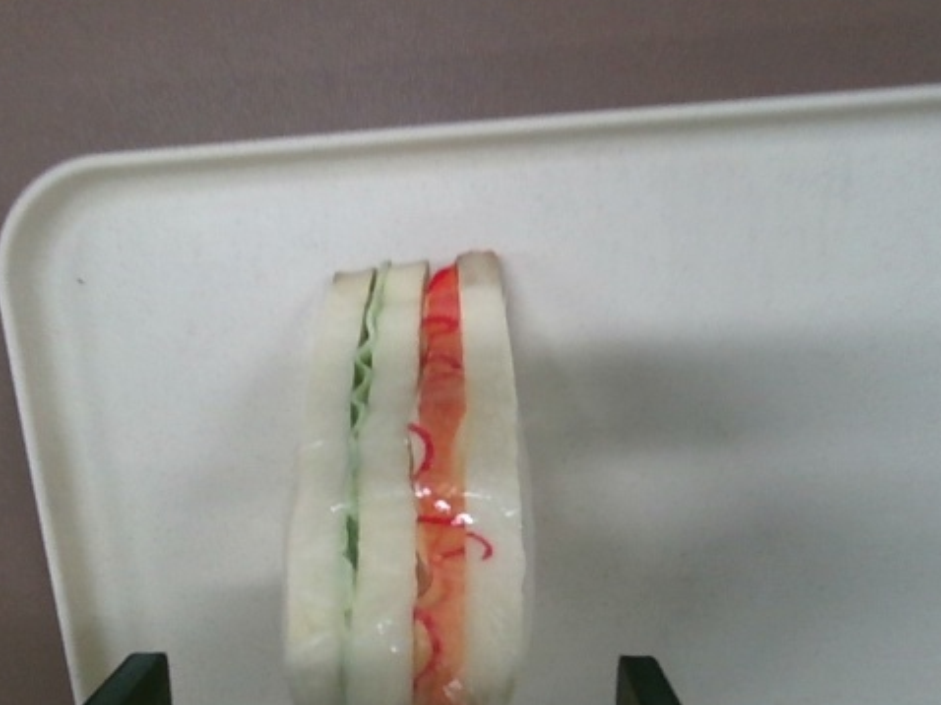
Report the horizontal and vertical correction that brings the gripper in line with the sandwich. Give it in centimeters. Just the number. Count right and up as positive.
0.3, 2.8

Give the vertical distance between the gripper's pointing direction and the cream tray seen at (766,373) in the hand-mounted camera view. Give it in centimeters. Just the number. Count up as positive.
5.7

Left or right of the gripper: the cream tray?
right

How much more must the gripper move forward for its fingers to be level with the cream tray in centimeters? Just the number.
6.1

